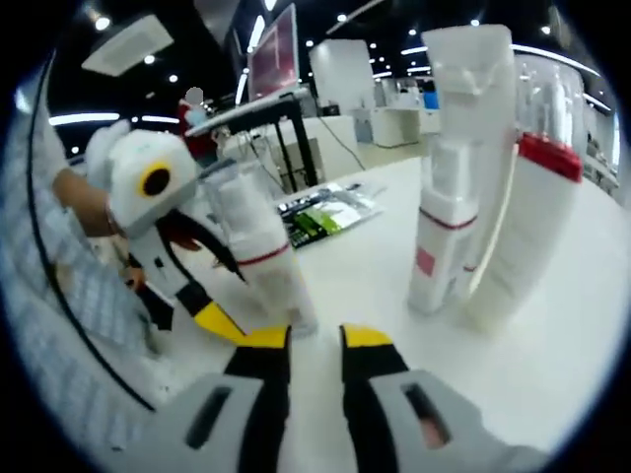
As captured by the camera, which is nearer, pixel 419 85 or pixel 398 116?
pixel 398 116

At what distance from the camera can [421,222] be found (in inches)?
4.04

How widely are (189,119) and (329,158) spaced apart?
1570 millimetres

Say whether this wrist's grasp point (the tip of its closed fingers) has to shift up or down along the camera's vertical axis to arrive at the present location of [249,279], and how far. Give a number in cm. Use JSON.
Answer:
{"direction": "up", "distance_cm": 3.1}

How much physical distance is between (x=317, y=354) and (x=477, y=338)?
0.12 m

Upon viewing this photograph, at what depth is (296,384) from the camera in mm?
111

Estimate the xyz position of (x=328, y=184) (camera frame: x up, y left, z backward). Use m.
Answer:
(0.091, -0.023, -0.368)

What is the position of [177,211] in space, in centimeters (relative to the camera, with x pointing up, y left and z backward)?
(2.0, 11.8, -14.6)

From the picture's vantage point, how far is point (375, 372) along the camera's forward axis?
0.07 m

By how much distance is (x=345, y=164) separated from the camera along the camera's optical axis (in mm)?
1987

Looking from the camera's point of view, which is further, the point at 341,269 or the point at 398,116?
the point at 398,116

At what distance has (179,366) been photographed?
0.416 ft

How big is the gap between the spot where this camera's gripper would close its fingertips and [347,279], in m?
0.06

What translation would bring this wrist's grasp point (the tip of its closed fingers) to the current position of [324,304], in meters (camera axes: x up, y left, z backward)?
(-0.002, 0.004, -0.038)

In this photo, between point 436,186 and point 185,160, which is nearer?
point 436,186

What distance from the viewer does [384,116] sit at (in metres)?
2.72

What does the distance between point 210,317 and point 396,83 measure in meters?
5.17

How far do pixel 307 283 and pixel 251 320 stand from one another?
0.06m

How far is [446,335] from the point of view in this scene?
114mm

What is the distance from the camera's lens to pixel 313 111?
3961mm

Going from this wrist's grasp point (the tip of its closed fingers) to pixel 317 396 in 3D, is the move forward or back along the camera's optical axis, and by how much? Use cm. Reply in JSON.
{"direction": "back", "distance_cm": 2.5}

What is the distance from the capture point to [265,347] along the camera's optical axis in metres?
0.09

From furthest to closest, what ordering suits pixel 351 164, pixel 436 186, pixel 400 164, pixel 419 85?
1. pixel 419 85
2. pixel 351 164
3. pixel 400 164
4. pixel 436 186

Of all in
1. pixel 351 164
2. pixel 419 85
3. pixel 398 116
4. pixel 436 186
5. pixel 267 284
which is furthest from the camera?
pixel 419 85

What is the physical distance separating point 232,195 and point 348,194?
0.25 m

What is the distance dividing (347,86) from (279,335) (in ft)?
14.41

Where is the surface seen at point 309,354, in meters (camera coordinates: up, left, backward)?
(-0.085, 0.005, -0.130)
